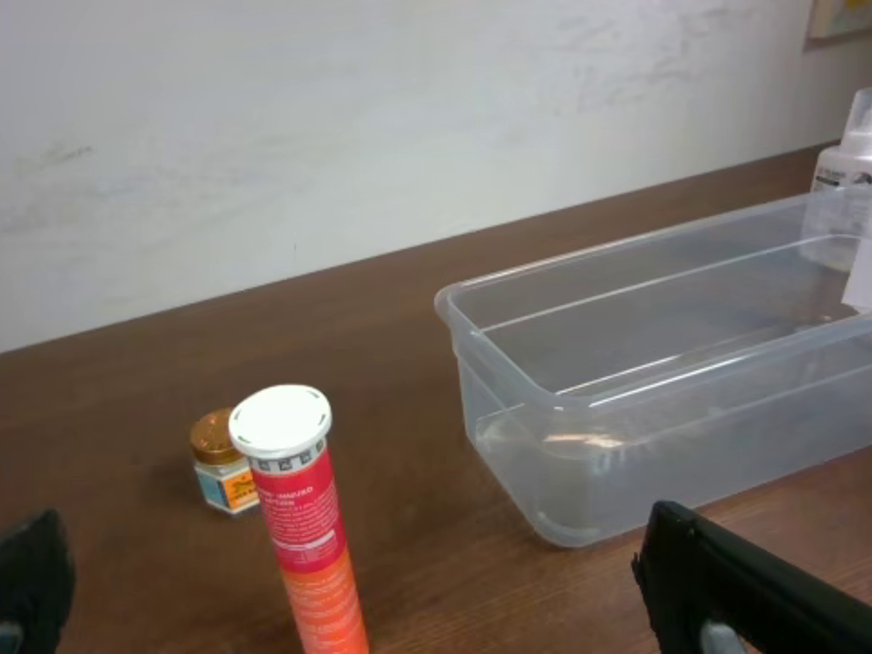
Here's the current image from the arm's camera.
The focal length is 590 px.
required lateral move for the small gold-lidded jar	left
end effector tip to the container at <782, 364> distance (inches)	10
lateral correction for the white cap at <280, 418> (inches; positive means right)	-1
approach-axis distance from the jaw tips to the white cap at <280, 418> (inches)	3
